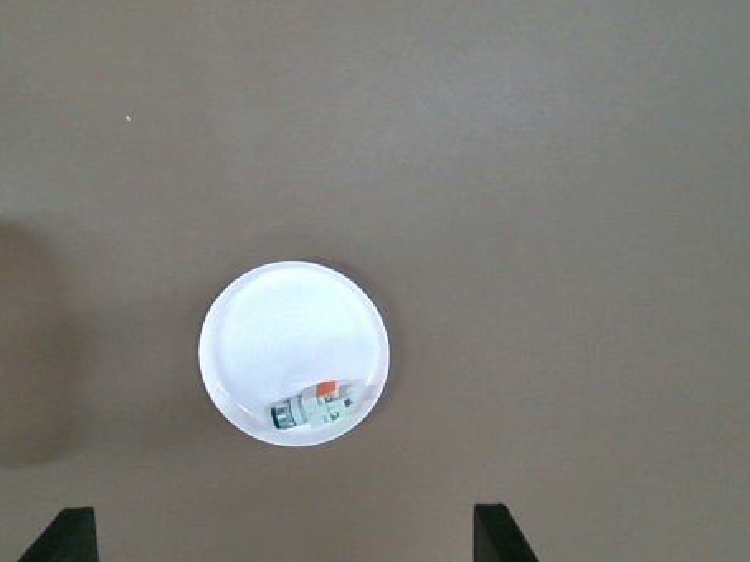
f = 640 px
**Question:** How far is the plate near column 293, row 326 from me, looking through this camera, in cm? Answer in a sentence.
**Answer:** The plate near column 293, row 326 sits 62.4 centimeters from the camera.

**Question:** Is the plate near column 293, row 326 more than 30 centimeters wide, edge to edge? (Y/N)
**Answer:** N

